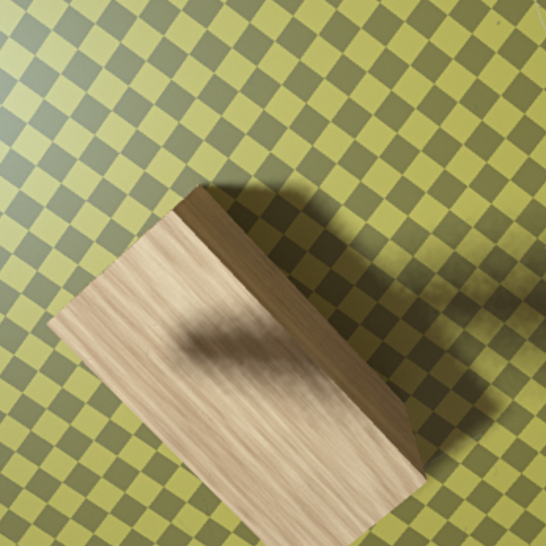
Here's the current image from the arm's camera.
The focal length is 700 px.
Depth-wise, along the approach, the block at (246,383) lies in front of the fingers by 1.9 in.
